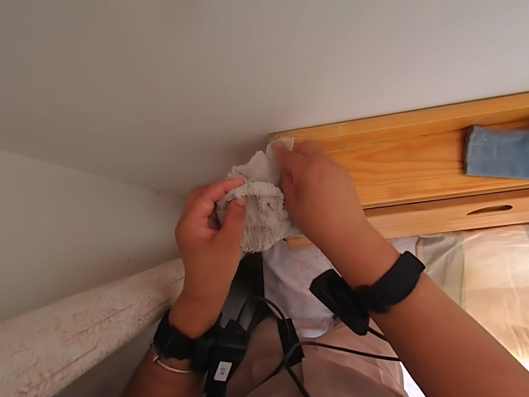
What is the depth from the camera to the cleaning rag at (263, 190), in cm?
27.1
